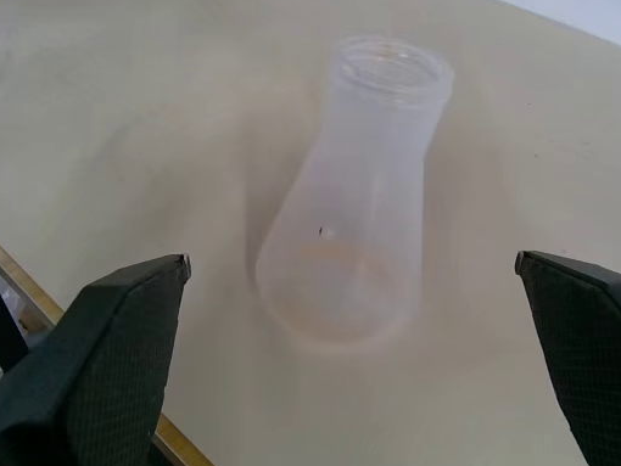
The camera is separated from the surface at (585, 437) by 2.9 in.
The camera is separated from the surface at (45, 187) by 11.3 in.
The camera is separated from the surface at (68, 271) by 9.7 in.
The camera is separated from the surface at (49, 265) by 9.7 in.
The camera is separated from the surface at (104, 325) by 2.6 in.
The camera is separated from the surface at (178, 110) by 14.3 in.
